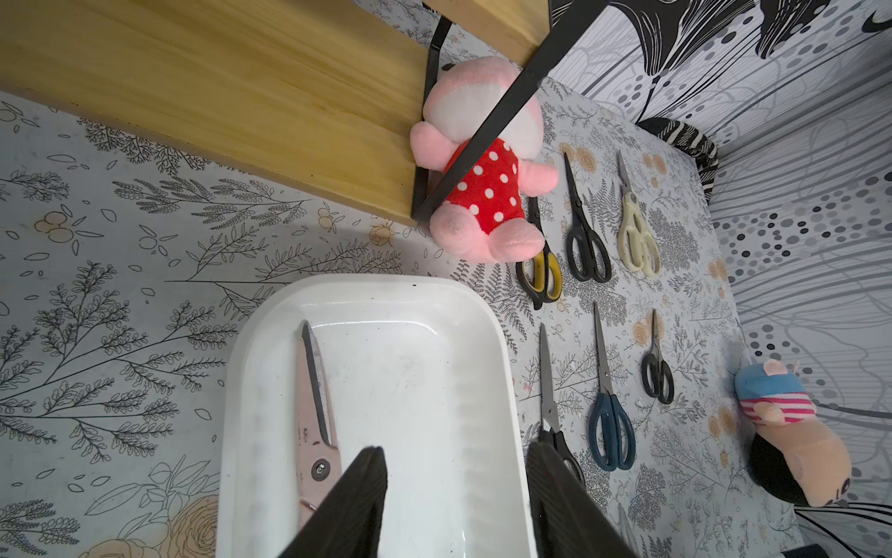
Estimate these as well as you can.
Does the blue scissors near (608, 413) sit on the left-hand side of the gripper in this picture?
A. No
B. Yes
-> A
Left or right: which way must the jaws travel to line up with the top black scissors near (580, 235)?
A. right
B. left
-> A
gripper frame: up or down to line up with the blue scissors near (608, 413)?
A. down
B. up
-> A
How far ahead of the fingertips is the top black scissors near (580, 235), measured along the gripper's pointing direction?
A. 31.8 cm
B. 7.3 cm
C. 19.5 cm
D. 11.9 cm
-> A
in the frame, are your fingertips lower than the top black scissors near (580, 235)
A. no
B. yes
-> B
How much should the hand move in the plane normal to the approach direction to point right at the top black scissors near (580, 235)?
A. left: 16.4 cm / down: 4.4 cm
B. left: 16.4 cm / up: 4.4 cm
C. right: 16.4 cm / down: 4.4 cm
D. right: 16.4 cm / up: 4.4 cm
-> C
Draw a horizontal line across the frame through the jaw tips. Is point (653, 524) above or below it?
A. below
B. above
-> A
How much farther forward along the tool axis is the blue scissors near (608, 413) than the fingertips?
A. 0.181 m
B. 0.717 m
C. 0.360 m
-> A
